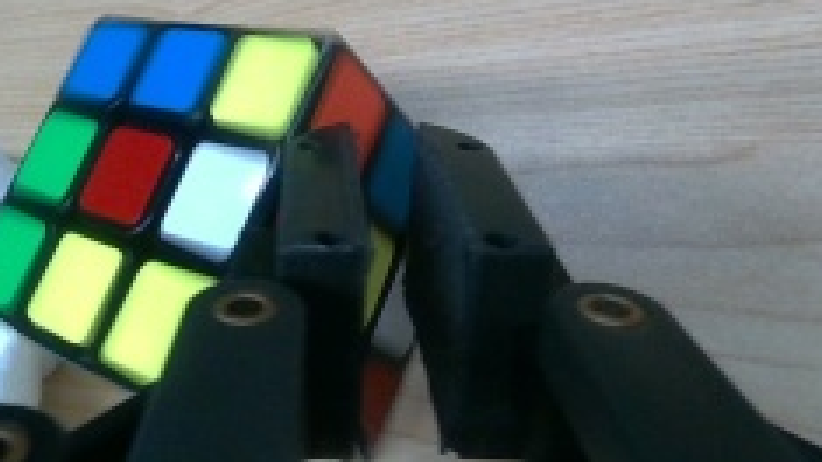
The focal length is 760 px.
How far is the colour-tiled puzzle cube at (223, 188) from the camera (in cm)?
9.9
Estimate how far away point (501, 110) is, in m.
0.155
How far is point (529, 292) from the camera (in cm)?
7.5
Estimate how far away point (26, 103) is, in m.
0.241
